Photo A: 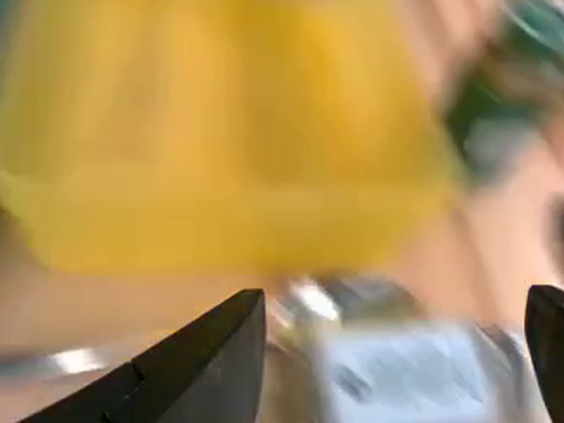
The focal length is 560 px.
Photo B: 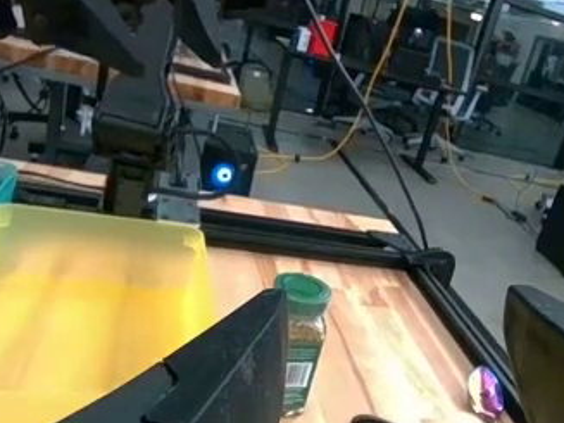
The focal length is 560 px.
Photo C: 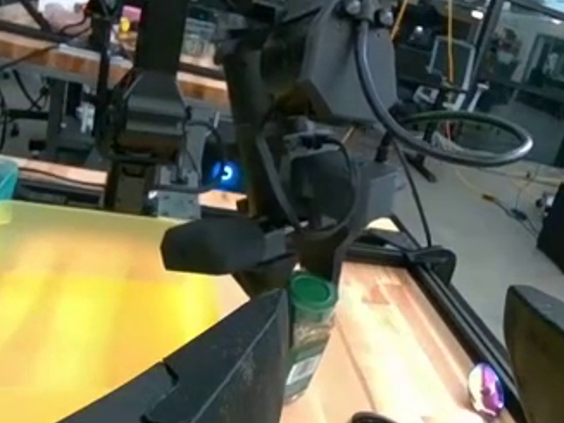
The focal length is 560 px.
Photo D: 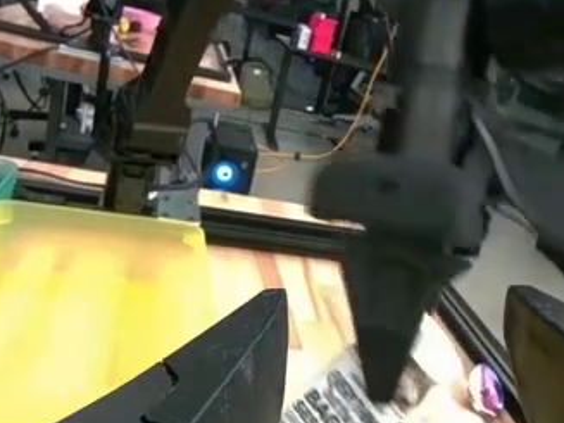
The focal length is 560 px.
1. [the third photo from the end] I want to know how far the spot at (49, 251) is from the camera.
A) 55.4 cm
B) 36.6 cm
A
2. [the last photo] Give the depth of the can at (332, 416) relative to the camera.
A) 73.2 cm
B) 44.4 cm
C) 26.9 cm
C
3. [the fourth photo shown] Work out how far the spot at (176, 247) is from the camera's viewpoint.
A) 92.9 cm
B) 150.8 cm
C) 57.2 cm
C
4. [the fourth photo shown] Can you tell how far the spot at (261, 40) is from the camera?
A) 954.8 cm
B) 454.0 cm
B
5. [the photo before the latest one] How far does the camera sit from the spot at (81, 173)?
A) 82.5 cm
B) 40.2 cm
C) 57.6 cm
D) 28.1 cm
A
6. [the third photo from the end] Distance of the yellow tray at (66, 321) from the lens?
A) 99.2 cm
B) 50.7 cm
B
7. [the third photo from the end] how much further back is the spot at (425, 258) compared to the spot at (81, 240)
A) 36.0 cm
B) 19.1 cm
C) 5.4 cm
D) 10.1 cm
B
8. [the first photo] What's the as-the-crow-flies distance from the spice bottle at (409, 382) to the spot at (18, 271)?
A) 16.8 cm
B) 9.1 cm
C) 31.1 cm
A
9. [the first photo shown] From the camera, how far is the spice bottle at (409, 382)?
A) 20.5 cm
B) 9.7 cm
A
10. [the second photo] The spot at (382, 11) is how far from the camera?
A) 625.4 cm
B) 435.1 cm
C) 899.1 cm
B
